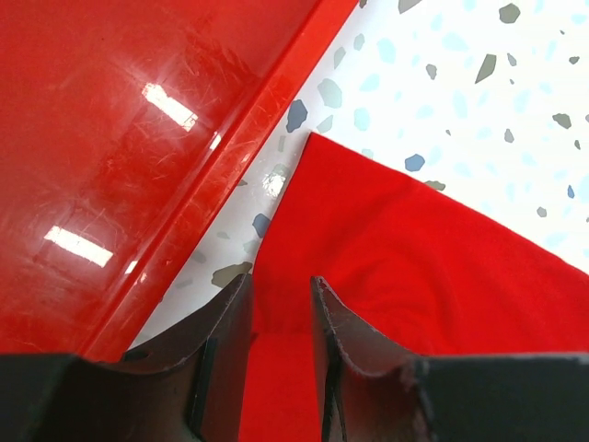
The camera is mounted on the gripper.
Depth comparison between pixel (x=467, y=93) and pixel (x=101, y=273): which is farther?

pixel (x=467, y=93)

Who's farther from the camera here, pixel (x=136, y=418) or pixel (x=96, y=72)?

pixel (x=96, y=72)

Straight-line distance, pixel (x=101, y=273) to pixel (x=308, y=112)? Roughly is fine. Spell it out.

sixteen centimetres

